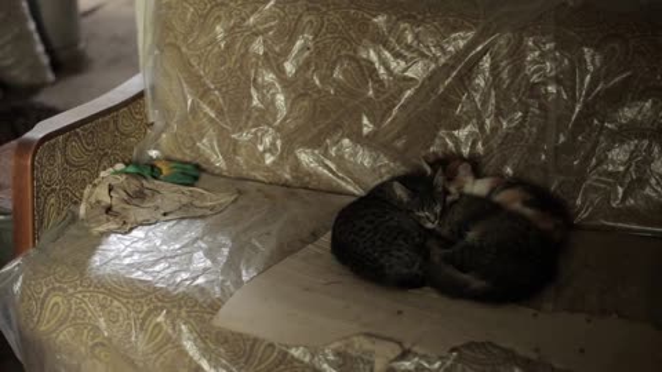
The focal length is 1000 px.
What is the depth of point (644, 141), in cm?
185.8
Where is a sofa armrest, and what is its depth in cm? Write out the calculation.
Location: (72, 157)
Edges: (14, 251), (142, 83)
Size in the image = sqrt((142 - 14)**2 + (251 - 83)**2) = 211 px
True size ~ 42.0 cm
Distance = focal length * true size / size in the image = 1000 * 42.0 / 211 = 199.1 cm
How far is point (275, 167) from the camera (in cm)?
209.4
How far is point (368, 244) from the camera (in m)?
1.770
